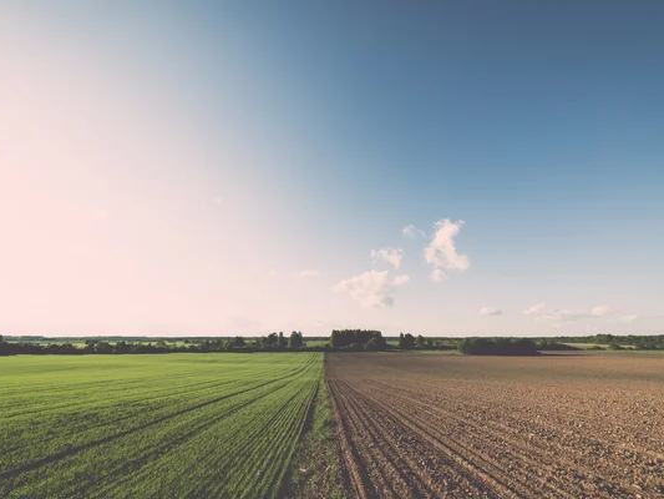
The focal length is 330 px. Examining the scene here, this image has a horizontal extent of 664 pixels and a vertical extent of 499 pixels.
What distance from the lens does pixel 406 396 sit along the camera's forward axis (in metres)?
27.6

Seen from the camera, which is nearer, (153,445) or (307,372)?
(153,445)

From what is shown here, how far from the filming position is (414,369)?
180ft

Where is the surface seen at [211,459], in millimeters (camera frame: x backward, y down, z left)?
(-11391, 7503, 4295)

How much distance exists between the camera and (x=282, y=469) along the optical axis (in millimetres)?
10955

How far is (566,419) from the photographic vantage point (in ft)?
62.1

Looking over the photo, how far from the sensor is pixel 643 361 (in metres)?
74.5

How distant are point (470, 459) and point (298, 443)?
692 cm

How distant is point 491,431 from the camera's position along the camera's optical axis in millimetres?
16199

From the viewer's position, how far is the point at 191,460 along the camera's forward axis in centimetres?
1120

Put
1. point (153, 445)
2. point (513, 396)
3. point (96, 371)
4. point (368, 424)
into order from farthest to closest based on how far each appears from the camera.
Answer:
point (96, 371), point (513, 396), point (368, 424), point (153, 445)

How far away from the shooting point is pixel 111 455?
37.8 feet

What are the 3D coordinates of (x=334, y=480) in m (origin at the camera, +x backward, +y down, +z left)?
(-10.31, 7.39, -0.06)

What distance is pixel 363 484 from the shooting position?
9983 millimetres

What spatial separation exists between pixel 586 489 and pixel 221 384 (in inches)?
1200

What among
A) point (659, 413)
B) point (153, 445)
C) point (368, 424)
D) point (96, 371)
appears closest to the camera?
point (153, 445)

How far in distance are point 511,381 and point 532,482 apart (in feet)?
113

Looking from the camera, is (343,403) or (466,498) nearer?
(466,498)

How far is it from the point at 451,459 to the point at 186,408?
16.0 metres

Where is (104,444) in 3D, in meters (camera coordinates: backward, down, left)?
(-12.84, 7.94, 9.20)

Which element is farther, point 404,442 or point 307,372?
point 307,372

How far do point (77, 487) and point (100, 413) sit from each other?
1137cm

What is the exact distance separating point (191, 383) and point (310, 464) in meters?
26.1
